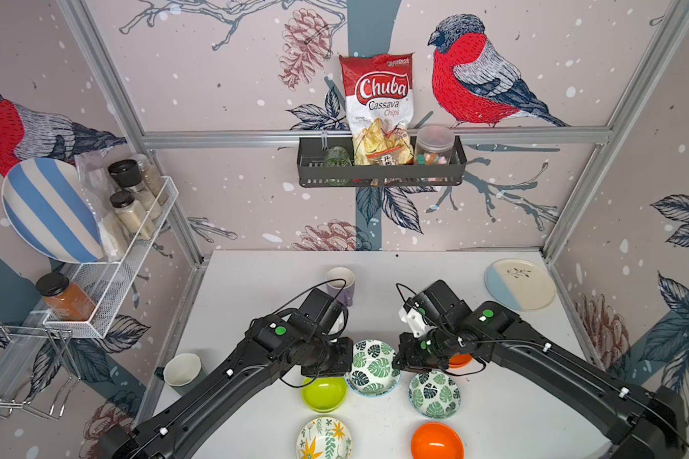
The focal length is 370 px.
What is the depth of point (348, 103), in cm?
81.5
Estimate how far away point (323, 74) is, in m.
0.867
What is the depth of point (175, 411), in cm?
44.0
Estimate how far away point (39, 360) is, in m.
0.674
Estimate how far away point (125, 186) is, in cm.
80.9
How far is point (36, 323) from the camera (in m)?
0.627
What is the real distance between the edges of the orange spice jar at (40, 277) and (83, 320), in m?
0.096
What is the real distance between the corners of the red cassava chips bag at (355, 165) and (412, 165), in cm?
14.2
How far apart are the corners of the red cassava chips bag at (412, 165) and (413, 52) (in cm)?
24.3
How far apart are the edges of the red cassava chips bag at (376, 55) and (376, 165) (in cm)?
23.1
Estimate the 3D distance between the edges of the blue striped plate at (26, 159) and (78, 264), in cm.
20.2
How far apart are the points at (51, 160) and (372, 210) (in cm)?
79.4
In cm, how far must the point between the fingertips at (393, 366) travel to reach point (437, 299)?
22.8
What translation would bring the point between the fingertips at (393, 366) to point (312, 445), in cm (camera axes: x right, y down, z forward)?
-17.6, 19.1, 6.3
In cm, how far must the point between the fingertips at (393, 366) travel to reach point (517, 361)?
29.9
